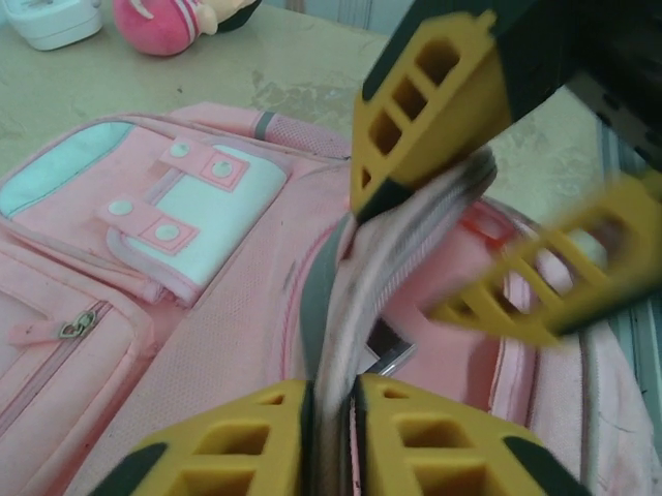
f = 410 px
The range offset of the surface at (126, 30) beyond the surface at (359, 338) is 13.8 in.
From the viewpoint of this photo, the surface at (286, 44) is 20.0 in away.
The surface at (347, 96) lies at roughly 18.0 in from the camera.
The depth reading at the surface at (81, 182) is 9.9 in.
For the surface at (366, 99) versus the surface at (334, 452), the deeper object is the surface at (366, 99).
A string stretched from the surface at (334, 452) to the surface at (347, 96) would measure 17.1 in.
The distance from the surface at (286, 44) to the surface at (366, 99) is 18.5 in.
